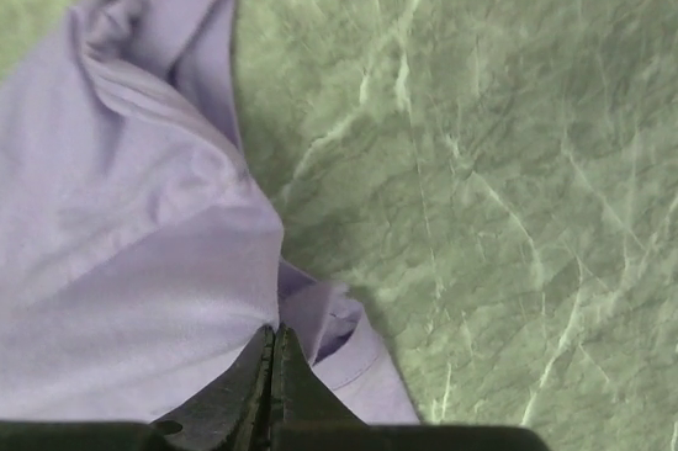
Prompt: Lateral shift needed to align the end effector with the cloth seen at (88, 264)?
Response: left: 90 mm

Prompt: find the forward offset of the cloth from the fingertips along the gripper's pointing direction
Response: 67 mm

